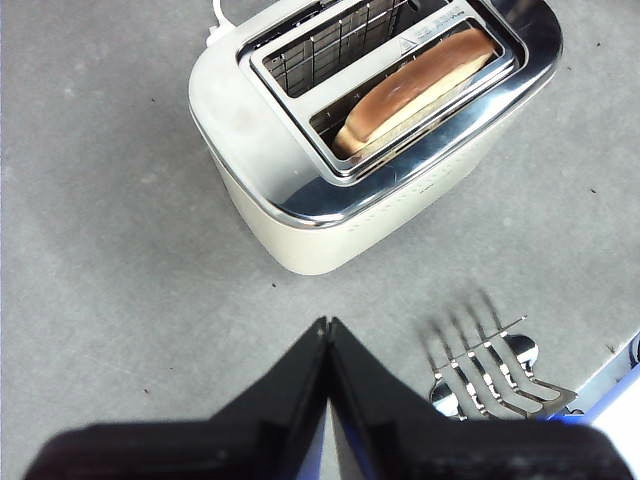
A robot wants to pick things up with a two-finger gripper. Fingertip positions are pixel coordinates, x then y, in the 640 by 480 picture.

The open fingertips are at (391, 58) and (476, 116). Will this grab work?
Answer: Yes

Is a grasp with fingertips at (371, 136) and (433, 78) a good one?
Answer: No

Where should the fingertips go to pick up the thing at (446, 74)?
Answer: [[373, 73], [434, 140]]

